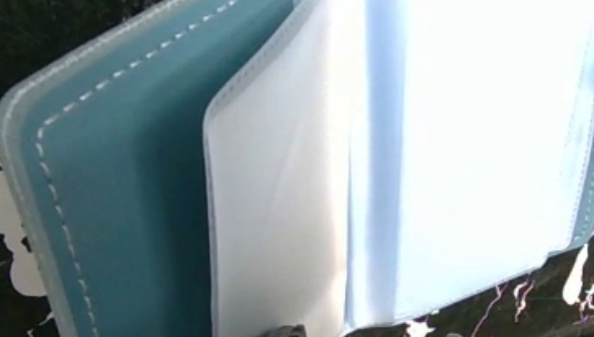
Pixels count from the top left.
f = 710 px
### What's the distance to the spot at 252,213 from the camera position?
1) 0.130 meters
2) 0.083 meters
1

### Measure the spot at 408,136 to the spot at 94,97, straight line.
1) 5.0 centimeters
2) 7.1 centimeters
2

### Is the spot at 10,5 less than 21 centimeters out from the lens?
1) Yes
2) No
1

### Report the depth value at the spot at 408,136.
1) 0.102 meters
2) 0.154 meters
2

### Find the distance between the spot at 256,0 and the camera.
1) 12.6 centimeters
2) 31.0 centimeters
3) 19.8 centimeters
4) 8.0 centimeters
1

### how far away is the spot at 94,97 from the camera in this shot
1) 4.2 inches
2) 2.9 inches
1

